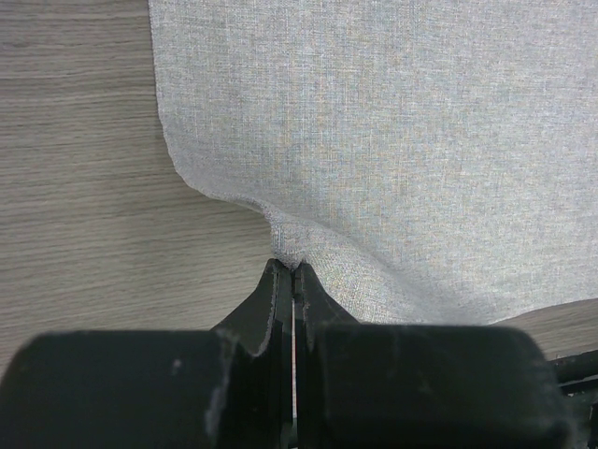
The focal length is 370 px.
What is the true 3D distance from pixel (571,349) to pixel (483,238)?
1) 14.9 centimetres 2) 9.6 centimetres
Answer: 1
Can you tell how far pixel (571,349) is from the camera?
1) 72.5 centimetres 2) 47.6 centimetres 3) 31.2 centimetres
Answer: 3
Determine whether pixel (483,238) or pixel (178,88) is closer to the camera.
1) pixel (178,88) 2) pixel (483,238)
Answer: 1
